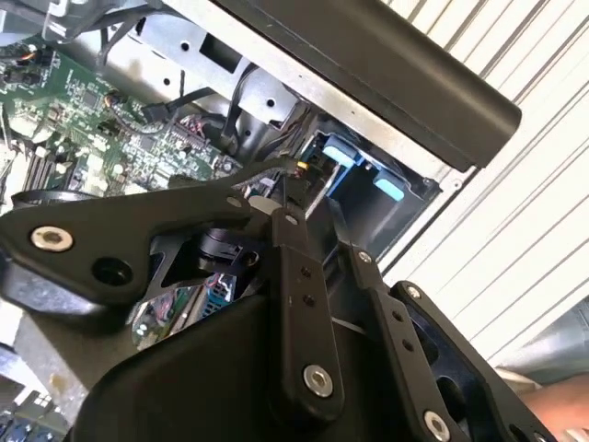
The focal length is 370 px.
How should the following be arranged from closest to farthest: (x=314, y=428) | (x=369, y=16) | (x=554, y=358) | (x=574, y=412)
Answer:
(x=314, y=428)
(x=369, y=16)
(x=574, y=412)
(x=554, y=358)

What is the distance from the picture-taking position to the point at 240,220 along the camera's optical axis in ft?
0.352

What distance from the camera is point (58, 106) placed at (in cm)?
31.8

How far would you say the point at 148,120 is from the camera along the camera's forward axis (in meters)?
0.289

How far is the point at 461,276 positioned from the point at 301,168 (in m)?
0.286

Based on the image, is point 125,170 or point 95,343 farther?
point 125,170

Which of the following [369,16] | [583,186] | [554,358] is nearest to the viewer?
[369,16]

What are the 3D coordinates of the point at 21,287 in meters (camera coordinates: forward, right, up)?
(0.061, -0.046, -0.012)

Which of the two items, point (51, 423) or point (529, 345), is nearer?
point (51, 423)

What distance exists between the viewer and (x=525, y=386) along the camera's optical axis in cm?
62.9

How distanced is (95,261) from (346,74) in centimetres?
12.8

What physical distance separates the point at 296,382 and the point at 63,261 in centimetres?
4.6

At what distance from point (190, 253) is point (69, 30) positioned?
0.142 metres

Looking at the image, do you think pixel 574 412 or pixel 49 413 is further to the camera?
pixel 574 412

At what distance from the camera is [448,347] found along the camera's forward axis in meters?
0.097

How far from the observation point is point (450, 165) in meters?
0.171

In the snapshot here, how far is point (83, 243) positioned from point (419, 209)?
0.533 feet

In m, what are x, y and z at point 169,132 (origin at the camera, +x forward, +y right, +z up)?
(0.322, -0.110, 0.078)

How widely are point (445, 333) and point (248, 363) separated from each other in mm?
59

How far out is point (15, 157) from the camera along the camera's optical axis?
0.336m

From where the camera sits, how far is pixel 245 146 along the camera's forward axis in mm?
335

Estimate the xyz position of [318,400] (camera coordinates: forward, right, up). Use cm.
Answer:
(6.1, 0.4, -3.0)

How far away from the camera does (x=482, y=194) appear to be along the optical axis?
35.0cm
